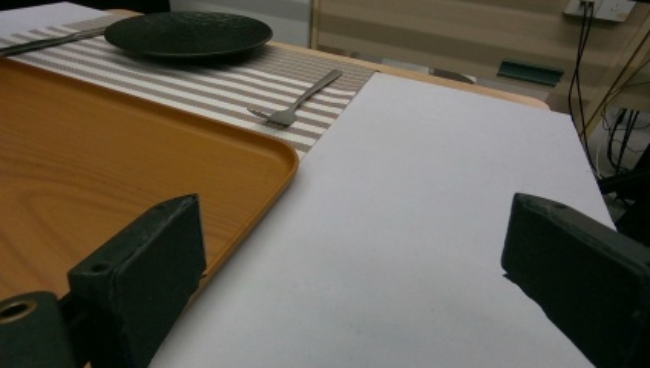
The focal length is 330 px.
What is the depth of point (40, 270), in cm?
16.3
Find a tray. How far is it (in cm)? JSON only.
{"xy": [106, 152], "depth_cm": 24.5}
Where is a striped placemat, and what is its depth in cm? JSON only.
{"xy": [261, 82], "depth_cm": 37.7}
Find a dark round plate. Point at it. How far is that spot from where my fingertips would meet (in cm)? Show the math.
Where the fingertips would meet: pixel (350, 203), depth ≈ 11.2 cm
Dark round plate: pixel (177, 34), depth ≈ 46.2 cm
Forward = object depth - fingertip depth = 46.2 - 11.2 = 35.0 cm
Right of the fingertips ≈ -21.4 cm
Down from the fingertips ≈ -21.4 cm
Distance = sqrt(forward^2 + right^2 + down^2) = sqrt(35.0^2 + (-21.4)^2 + (-21.4)^2) = 46.3 cm
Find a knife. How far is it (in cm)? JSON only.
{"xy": [34, 45], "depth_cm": 40.7}
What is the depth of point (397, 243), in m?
0.204
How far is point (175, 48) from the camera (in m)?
0.424
